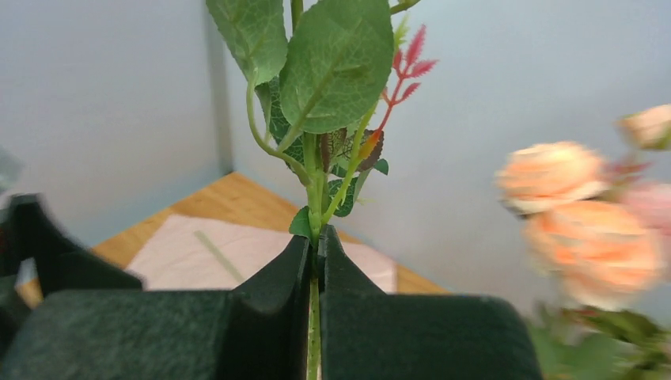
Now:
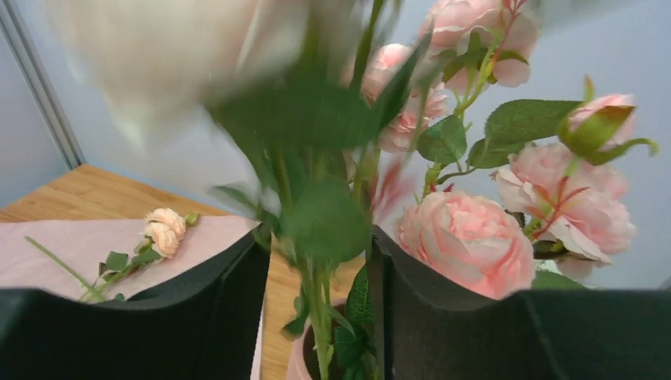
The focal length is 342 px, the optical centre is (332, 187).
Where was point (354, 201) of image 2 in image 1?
moved
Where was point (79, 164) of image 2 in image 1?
[232, 171]
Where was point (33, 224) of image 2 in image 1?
[200, 221]
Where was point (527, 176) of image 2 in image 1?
out of view
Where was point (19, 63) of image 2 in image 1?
[212, 86]
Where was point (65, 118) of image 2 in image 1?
[230, 132]
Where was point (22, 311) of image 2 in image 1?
on the gripper
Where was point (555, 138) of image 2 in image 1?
out of view
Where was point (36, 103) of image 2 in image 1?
[214, 118]
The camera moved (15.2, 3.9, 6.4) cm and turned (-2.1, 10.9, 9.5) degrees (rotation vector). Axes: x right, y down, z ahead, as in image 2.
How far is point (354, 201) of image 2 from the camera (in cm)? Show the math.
Same point in image 1: it moved, so can't triangulate
Estimated depth ≈ 12.1 cm
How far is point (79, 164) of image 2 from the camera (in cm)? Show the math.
Same point in image 1: (232, 171)
Lens distortion: small
With the camera's turn undone = (232, 171) rotated by (2.1, -10.9, -9.5) degrees = (154, 180)
Disparity in x = 154 − 79 = 75 px
Pixels from centre = 154 − 332 = -178 px
Depth = (focal length × move right − pixels from centre × move ahead) / disparity = (342 × 15.2 − (-178) × 6.4) / 75 = (5198.4 − (-1139.2)) / 75 = 6337.6 / 75 = 84.5 cm
